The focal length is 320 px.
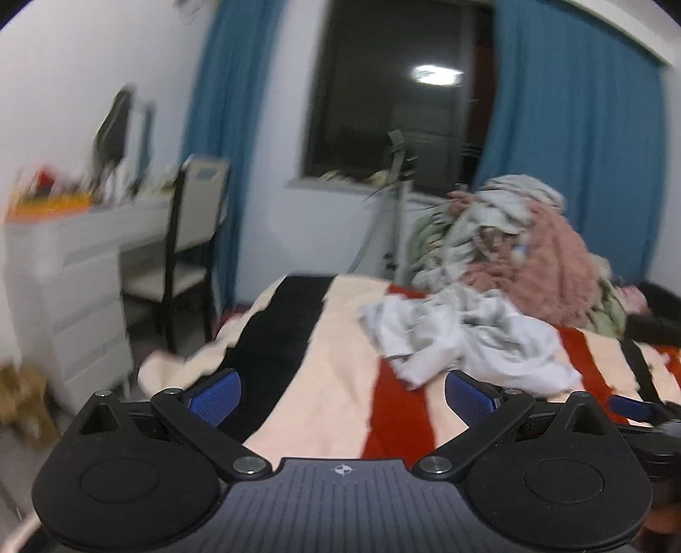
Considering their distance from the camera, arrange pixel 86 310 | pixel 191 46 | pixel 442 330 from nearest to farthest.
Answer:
pixel 442 330
pixel 86 310
pixel 191 46

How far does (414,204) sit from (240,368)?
146.2 cm

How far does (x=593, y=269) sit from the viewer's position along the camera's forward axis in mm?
1048

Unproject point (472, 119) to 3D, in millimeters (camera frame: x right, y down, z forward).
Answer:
(756, -1020, 1547)

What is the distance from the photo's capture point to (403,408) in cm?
35.3

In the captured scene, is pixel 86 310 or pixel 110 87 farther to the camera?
pixel 110 87

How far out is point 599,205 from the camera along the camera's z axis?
53.02 inches

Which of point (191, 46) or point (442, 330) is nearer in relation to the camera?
point (442, 330)

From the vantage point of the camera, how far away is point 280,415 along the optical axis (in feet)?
1.02

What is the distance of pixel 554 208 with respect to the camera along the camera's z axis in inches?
43.97

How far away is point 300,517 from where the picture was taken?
4.6cm

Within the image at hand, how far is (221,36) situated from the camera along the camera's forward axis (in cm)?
137.7

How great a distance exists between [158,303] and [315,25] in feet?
5.93

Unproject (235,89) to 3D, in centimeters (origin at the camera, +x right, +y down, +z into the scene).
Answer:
(-63.7, -120.4, 150.9)

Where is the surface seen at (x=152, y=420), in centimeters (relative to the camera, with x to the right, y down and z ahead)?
(-6.0, 3.9, 8.0)

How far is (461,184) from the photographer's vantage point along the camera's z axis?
1.66 meters

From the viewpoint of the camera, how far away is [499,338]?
1.380ft

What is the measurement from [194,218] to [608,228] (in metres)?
2.19

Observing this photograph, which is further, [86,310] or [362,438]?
[86,310]

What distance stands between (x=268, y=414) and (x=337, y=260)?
1534 millimetres

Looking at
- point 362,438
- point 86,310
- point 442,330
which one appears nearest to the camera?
point 362,438

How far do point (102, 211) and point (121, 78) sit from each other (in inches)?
32.59

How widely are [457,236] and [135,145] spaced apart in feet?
5.43
